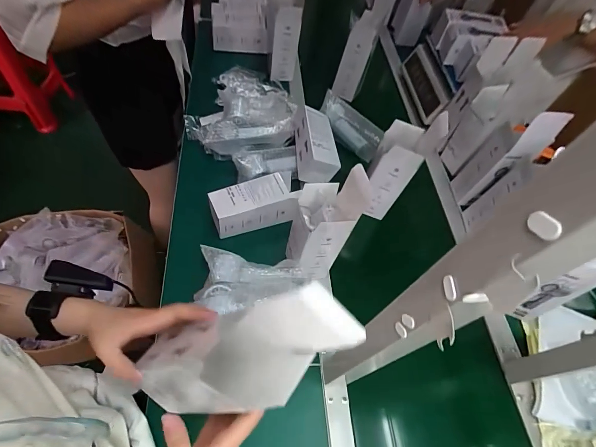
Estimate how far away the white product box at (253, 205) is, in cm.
68.5
